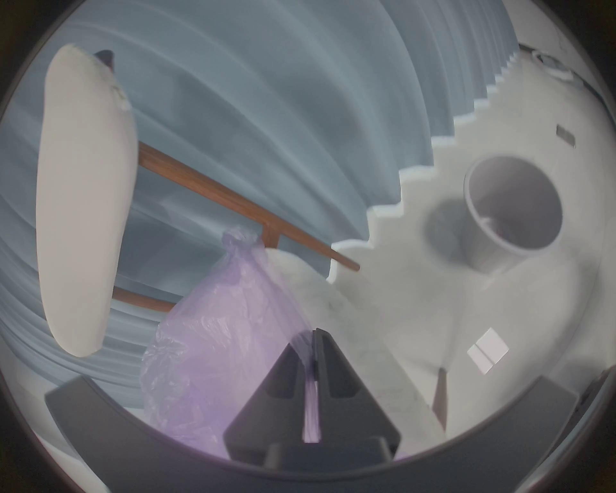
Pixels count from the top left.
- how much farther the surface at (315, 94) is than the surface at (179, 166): 3.5in
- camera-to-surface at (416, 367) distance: 12.7in
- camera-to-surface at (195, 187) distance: 6.7in
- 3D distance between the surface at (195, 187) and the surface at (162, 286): 11.0in
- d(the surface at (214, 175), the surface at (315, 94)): 9.5in
